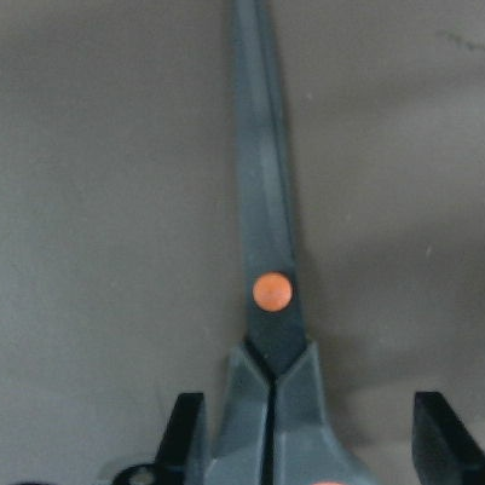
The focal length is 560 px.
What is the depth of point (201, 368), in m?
0.162
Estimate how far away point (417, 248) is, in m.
0.154
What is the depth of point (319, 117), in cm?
14.8
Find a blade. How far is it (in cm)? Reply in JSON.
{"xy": [276, 333], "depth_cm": 15.5}
